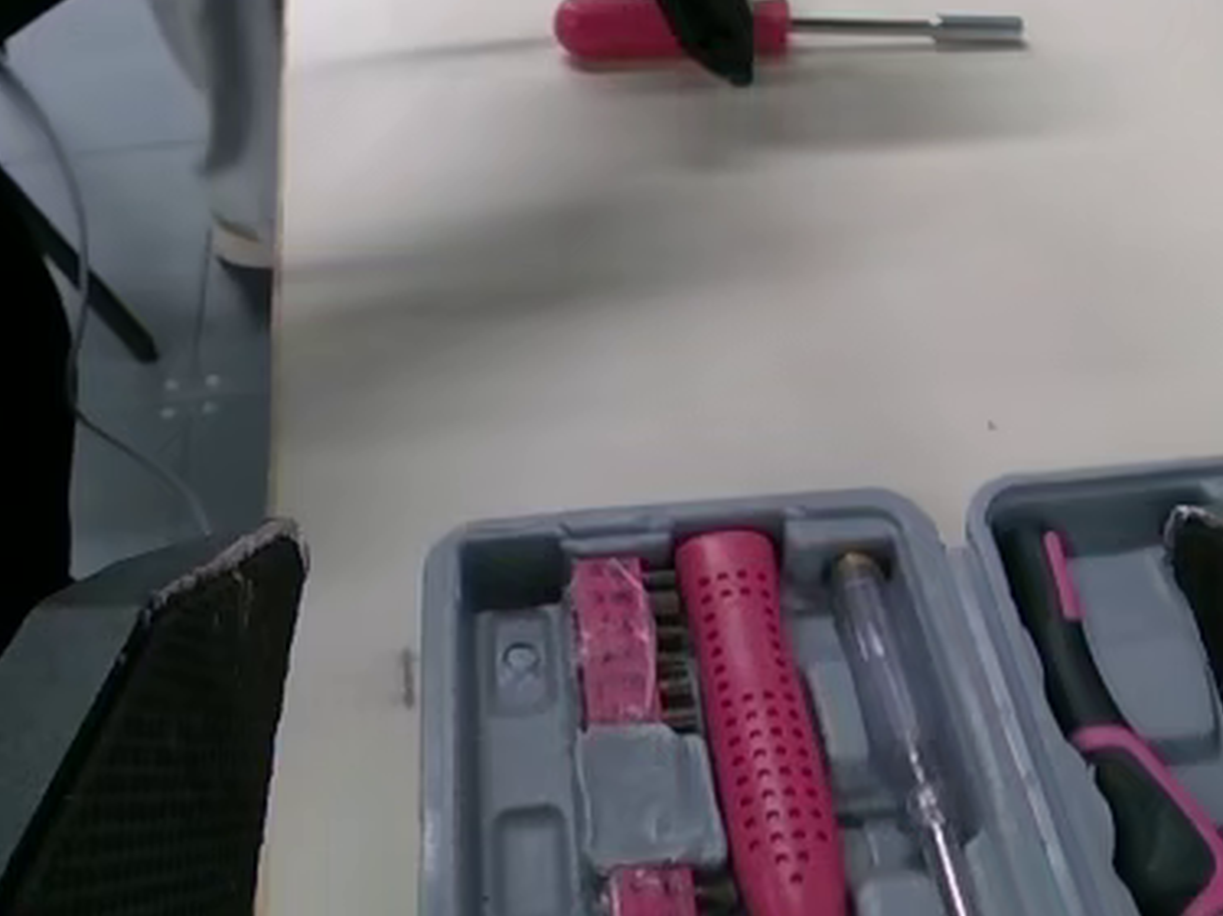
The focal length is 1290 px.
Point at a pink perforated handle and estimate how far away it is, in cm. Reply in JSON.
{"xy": [777, 826], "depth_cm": 25.3}
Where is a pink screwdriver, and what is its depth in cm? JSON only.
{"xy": [604, 27], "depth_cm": 46.1}
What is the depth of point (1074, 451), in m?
0.33
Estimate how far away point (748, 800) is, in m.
0.26
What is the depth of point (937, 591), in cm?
28.9
